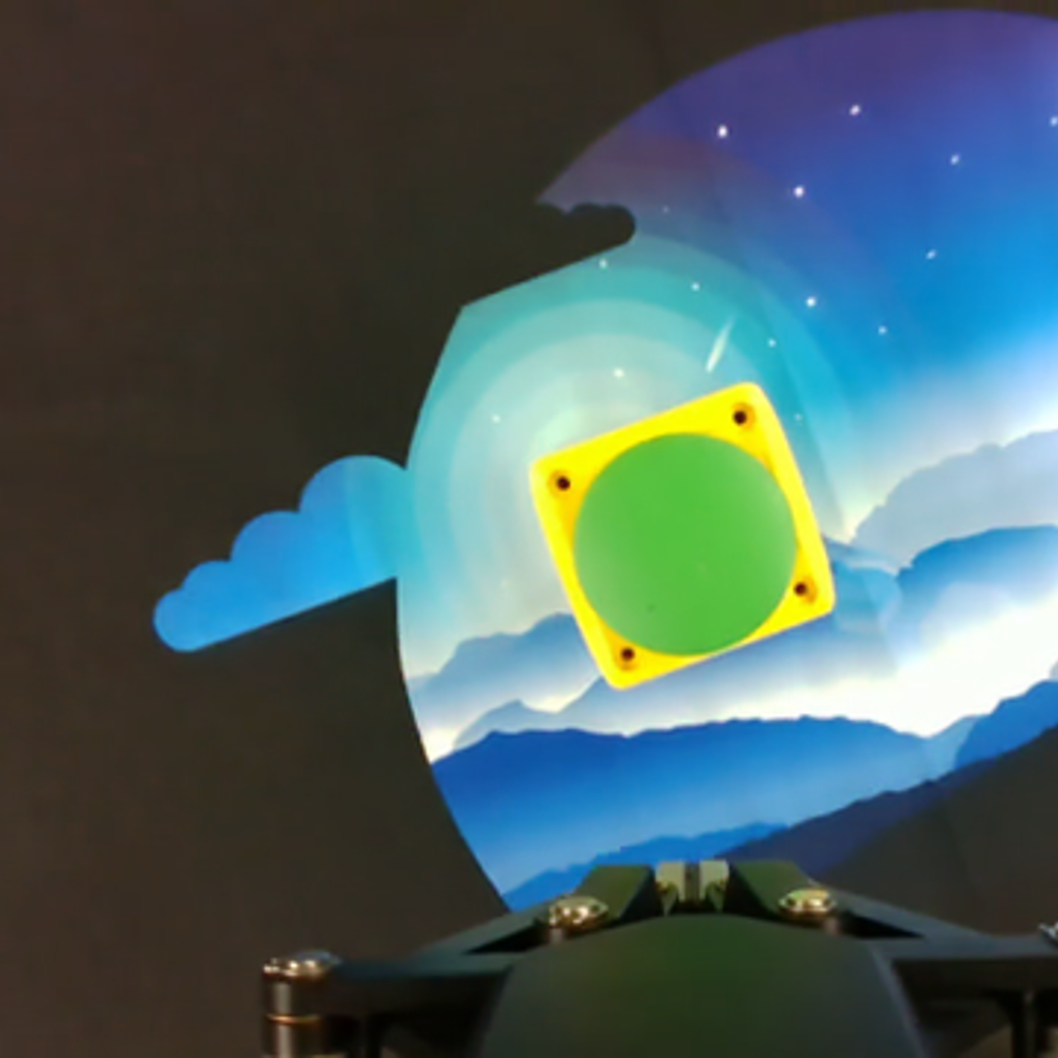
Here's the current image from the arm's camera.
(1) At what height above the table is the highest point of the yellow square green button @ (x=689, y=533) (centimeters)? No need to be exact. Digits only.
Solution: 8
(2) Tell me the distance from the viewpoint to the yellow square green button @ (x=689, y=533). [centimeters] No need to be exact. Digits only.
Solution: 35
